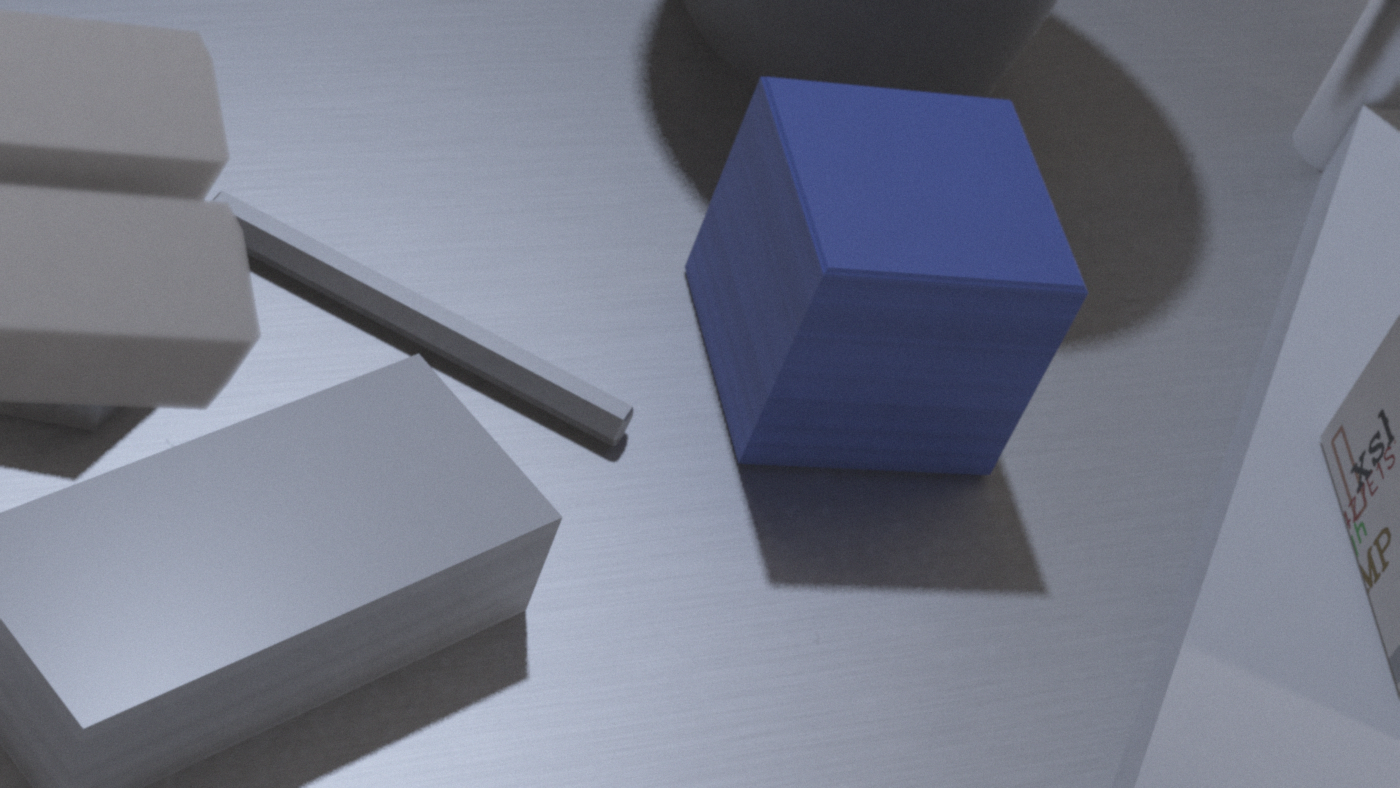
straight-line distance pixel (508, 534) to the cube at (880, 279) = 68 mm
lens-to-pixel (508, 534) distance = 390 mm
camera depth of the cube at (880, 279) = 416 mm
depth reading for pixel (450, 522) = 388 mm
pixel (1368, 255) z distance from camera = 496 mm
pixel (901, 292) observed depth = 419 mm
